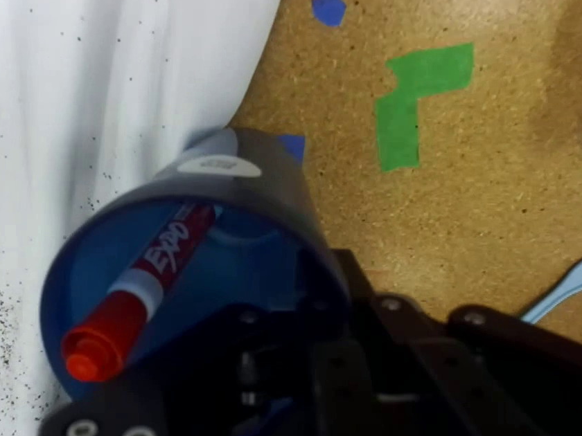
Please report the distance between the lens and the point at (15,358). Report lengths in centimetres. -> 25.1 centimetres.
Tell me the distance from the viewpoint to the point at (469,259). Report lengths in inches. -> 12.4 inches.
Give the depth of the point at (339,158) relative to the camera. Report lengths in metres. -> 0.267 metres.
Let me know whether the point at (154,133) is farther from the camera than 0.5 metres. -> Nope.
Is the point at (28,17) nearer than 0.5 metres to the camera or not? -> Yep.
